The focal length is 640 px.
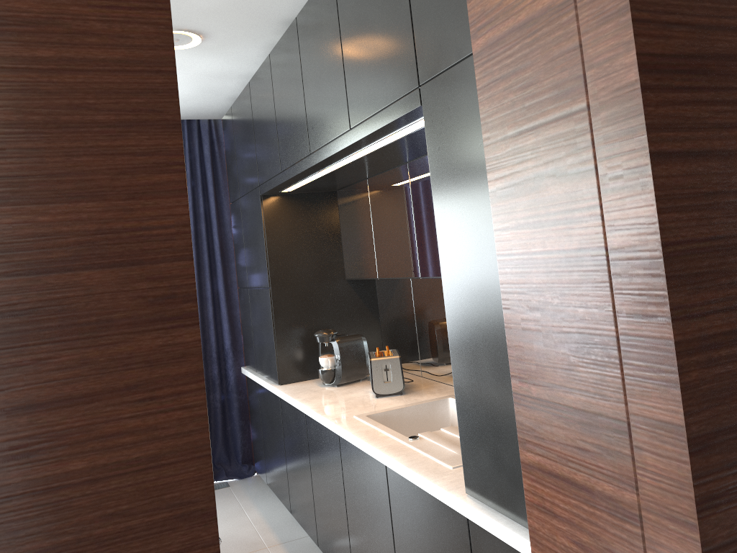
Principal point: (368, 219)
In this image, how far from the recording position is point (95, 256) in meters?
0.63

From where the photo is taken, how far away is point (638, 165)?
0.95 metres

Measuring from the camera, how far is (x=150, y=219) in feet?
2.14

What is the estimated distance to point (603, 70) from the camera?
996 millimetres

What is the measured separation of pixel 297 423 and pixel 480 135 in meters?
2.28

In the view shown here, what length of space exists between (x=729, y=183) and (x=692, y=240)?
12 cm

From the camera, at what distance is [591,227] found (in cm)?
105

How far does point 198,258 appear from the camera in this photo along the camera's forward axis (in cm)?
451

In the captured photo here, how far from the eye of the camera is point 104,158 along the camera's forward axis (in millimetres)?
640

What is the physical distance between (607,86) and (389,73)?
110 centimetres

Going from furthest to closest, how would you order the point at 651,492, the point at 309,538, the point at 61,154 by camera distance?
the point at 309,538 → the point at 651,492 → the point at 61,154

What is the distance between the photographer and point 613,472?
1.04 meters

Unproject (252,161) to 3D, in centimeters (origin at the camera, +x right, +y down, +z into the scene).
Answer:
(-69, -35, 382)

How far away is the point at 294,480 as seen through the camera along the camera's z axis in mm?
3491

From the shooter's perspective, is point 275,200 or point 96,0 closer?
point 96,0

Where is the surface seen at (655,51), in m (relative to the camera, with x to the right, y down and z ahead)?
(0.43, -0.25, 0.95)

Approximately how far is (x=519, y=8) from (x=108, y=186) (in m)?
0.84

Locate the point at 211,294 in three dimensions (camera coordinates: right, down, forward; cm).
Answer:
(-111, 53, 452)

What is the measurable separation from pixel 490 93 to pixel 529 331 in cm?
48

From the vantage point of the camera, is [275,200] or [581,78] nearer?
[581,78]

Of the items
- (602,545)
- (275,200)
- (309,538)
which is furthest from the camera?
(275,200)

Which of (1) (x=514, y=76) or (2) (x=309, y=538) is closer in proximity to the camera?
(1) (x=514, y=76)

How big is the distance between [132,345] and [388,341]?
3289mm
